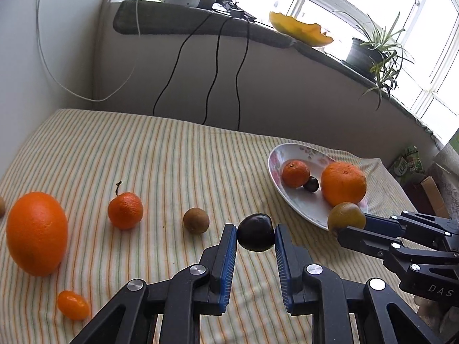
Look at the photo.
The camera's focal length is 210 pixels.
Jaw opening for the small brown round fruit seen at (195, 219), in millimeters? 26 millimeters.
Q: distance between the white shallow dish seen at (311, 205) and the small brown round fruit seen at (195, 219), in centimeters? 16.8 centimeters.
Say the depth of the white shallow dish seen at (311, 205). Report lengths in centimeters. 28.7 centimeters.
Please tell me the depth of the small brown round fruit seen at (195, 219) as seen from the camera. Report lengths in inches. 7.5 inches.
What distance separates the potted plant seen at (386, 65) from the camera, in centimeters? 44.4 centimeters.
